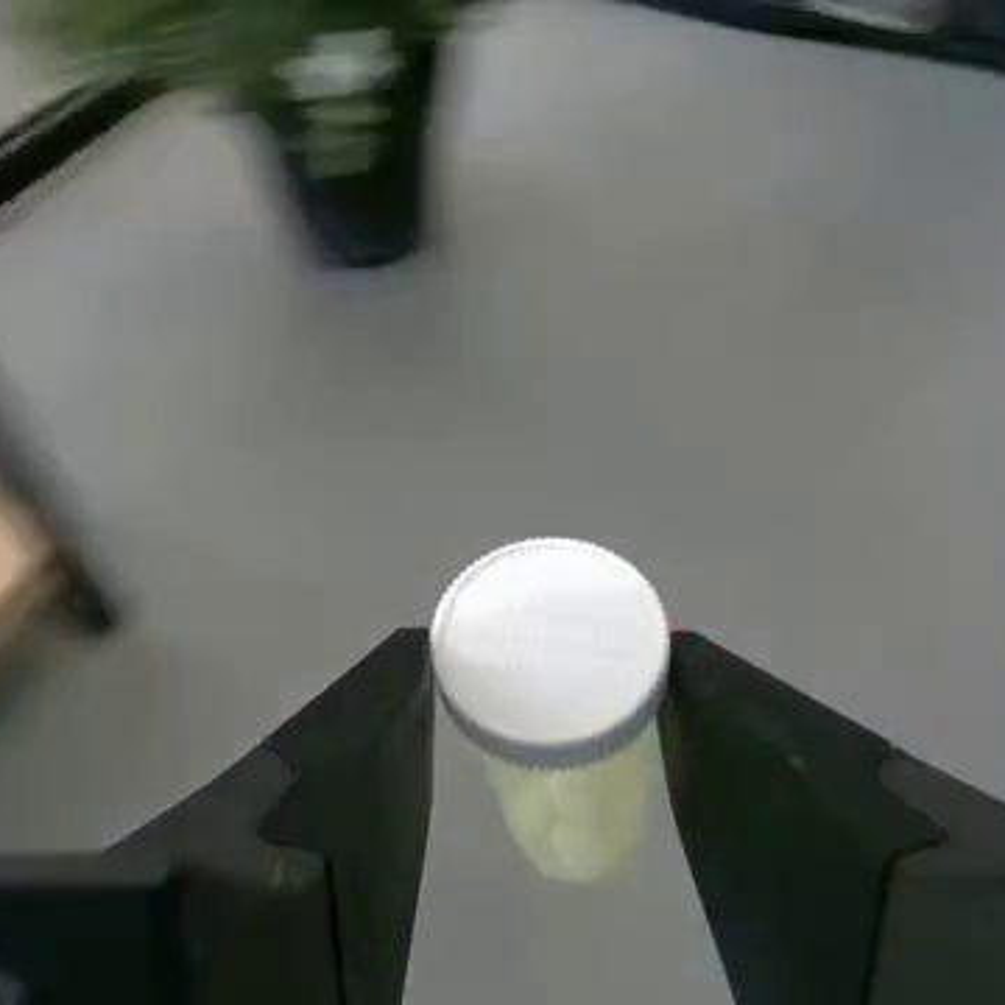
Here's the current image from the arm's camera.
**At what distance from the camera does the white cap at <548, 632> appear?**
9.6 cm

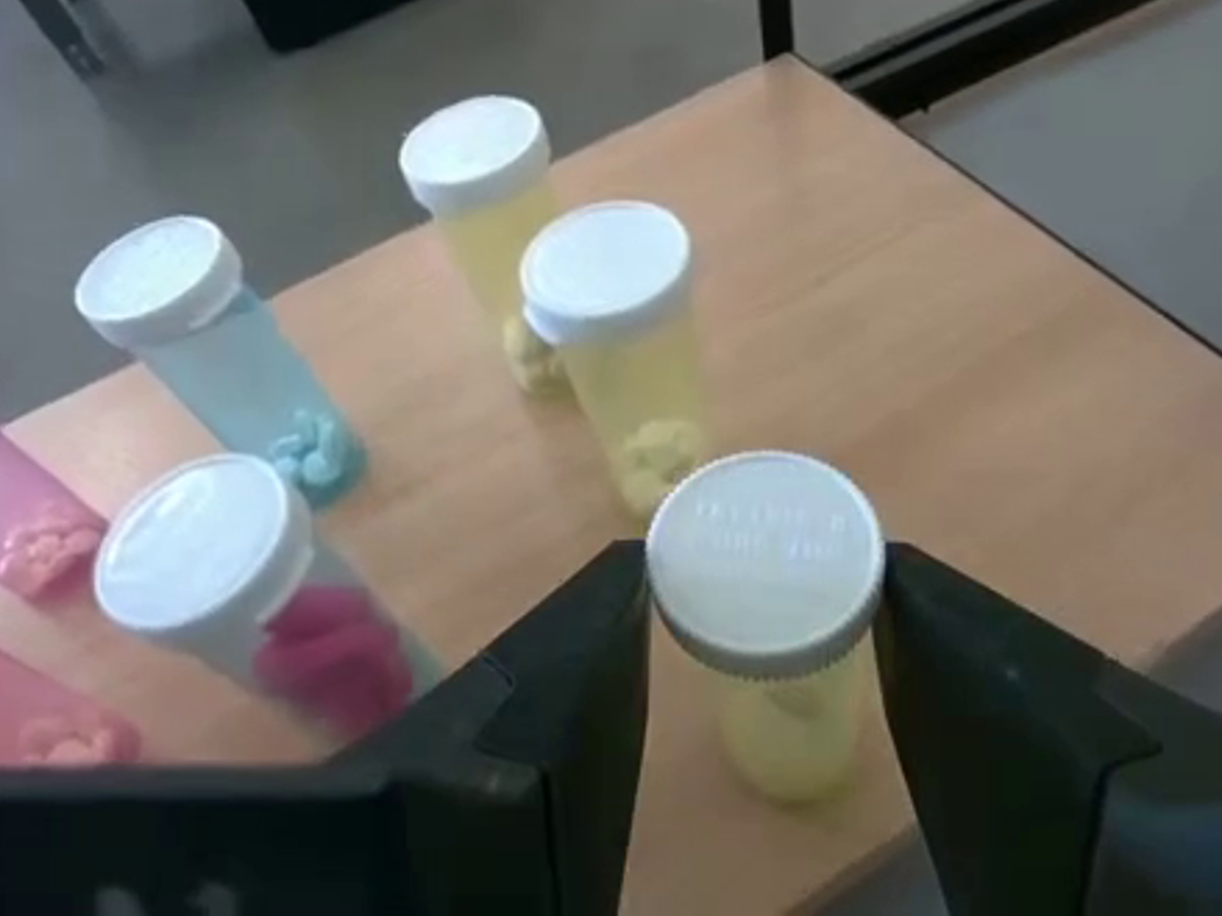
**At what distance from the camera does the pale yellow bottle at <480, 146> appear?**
16.4 cm

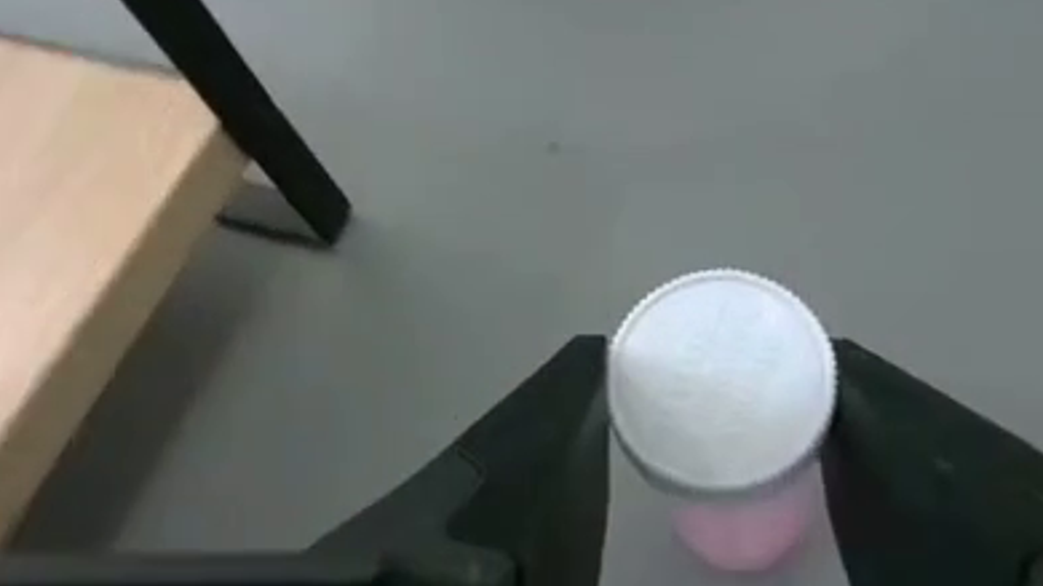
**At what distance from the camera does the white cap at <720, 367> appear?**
9.4 cm

